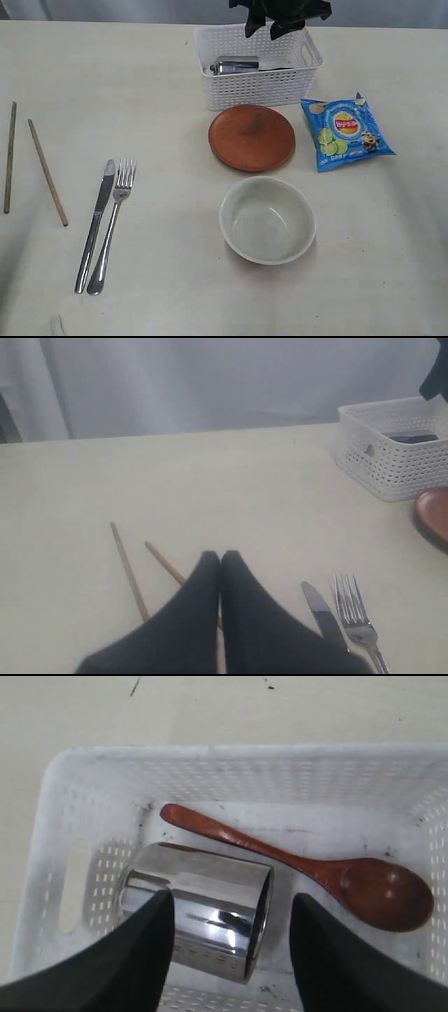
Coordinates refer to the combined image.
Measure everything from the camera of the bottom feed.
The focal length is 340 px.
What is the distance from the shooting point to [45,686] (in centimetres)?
31.7

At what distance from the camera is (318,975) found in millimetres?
90

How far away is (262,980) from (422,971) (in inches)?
3.88

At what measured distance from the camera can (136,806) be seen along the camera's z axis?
265mm

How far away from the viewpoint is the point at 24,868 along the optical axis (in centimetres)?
28.9

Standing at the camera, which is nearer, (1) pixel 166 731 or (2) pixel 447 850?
(2) pixel 447 850

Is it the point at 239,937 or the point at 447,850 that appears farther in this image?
the point at 447,850

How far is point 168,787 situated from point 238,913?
98 millimetres

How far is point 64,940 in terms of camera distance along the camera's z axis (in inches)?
8.75

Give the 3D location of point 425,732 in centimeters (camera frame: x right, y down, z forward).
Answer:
(13.7, -6.6, 23.6)

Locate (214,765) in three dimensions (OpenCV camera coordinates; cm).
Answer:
(-0.5, -3.4, 18.3)

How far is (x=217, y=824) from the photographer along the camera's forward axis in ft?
0.80

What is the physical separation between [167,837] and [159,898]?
157 mm

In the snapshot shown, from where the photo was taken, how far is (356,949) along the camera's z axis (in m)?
0.08

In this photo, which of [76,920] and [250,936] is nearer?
[250,936]

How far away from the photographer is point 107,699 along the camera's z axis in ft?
0.98

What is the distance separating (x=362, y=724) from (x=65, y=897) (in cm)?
26.0
